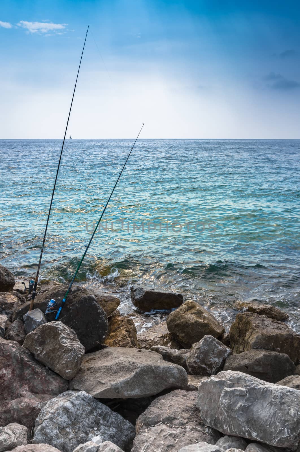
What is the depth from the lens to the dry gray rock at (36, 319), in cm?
356.8
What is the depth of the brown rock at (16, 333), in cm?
350.2
